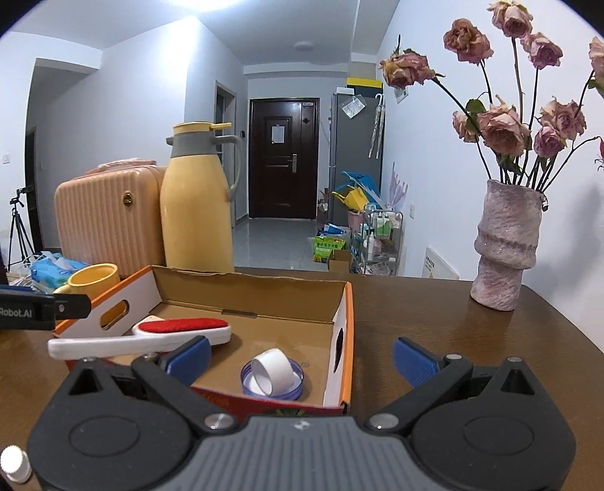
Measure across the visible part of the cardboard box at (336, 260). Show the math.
True size ~ 19.1 cm
Edge pixels: (327, 260), (351, 261)
Size in the image = sqrt((351 - 327)**2 + (261 - 260)**2) = 24 px
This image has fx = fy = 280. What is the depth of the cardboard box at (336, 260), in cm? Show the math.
Distance from the camera = focal length * true size / size in the image = 280 * 19.1 / 24 = 222.8 cm
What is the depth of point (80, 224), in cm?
46.7
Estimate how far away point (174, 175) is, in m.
0.446
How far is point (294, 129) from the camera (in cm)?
423.5
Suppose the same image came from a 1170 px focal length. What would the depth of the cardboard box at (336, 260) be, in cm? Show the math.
Distance from the camera = focal length * true size / size in the image = 1170 * 19.1 / 24 = 931.1 cm
